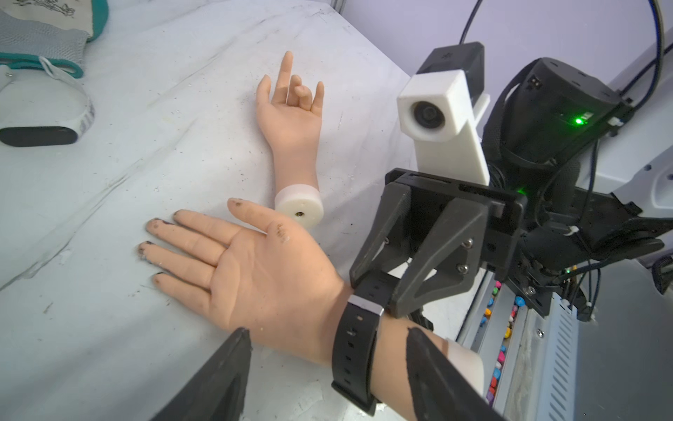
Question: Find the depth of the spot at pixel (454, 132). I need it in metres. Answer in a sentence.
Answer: In this image, the depth of the spot at pixel (454, 132) is roughly 0.135m.

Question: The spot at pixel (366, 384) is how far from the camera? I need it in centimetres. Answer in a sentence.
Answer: From where the picture was taken, the spot at pixel (366, 384) is about 12.5cm away.

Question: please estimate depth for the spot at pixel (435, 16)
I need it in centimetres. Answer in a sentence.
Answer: From the lens, the spot at pixel (435, 16) is about 59.5cm away.

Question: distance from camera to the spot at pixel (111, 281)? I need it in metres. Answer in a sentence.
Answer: The z-distance from the camera to the spot at pixel (111, 281) is 0.176m.

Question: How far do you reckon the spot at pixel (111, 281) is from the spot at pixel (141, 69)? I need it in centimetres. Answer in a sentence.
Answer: The vector from the spot at pixel (111, 281) to the spot at pixel (141, 69) has a length of 25.8cm.

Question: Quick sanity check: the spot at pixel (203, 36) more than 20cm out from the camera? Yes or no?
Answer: Yes.

